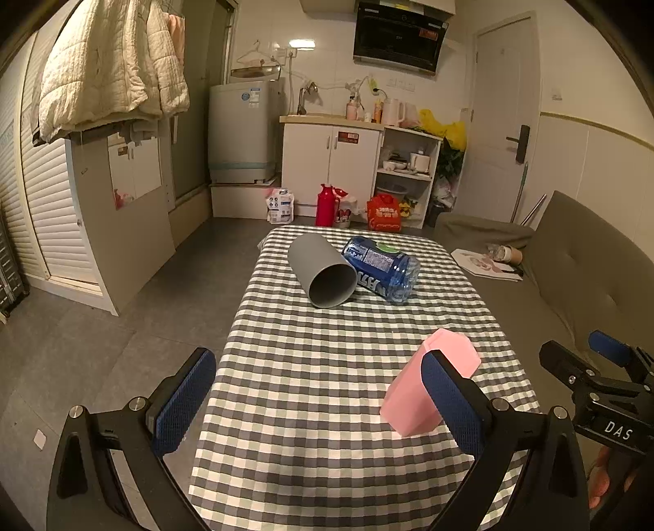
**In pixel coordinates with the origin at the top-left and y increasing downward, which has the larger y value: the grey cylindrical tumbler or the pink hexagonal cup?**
the pink hexagonal cup

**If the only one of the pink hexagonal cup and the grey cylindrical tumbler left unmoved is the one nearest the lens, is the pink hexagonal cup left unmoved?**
yes

